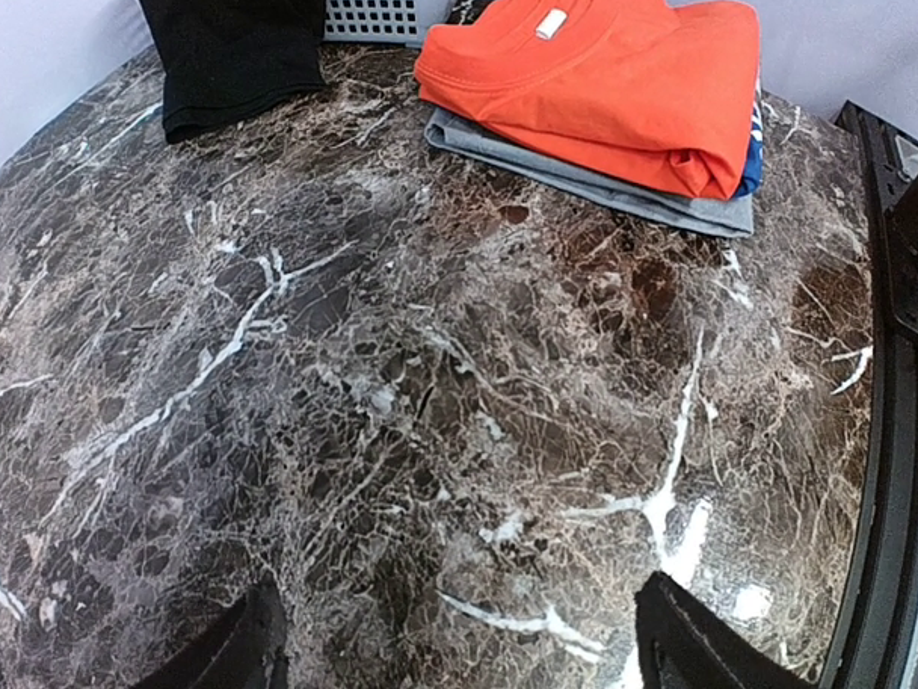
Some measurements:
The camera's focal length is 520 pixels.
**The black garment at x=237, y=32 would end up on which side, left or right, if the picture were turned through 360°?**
left

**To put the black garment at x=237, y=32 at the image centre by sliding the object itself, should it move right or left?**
right

